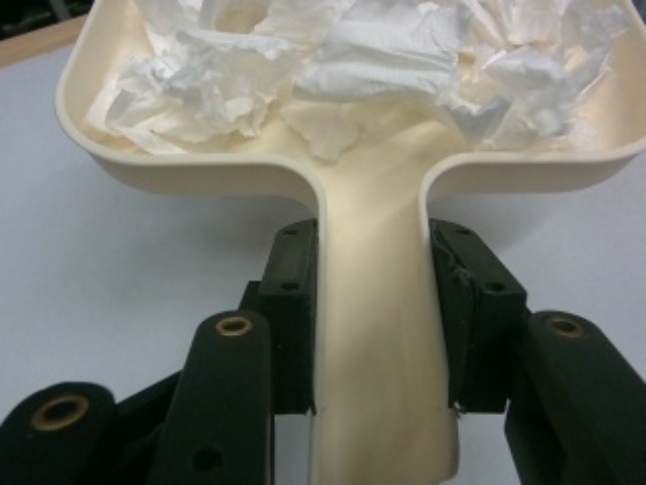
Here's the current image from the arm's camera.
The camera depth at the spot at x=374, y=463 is 7.8cm.
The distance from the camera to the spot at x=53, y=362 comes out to 16.2cm.
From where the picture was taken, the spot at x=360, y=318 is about 9.4cm away.
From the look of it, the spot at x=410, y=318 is 9.1cm from the camera.
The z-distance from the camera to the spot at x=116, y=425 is 5.8cm.
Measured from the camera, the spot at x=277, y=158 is 9.5cm away.
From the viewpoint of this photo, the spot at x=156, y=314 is 17.3cm away.
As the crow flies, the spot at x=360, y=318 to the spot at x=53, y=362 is 13.1cm.
